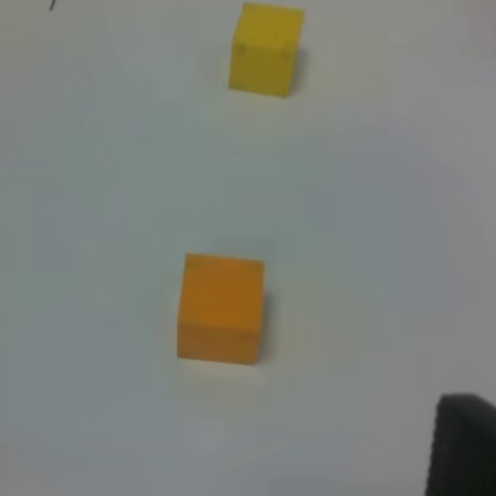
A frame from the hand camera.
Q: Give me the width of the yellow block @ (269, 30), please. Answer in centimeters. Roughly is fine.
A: 4 centimeters.
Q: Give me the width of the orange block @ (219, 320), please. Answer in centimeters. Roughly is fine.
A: 4 centimeters.
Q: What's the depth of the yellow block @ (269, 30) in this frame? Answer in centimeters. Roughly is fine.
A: 48 centimeters.
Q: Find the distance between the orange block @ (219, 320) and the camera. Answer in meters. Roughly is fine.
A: 0.35 meters.
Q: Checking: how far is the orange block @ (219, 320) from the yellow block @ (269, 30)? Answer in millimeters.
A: 215 millimeters.
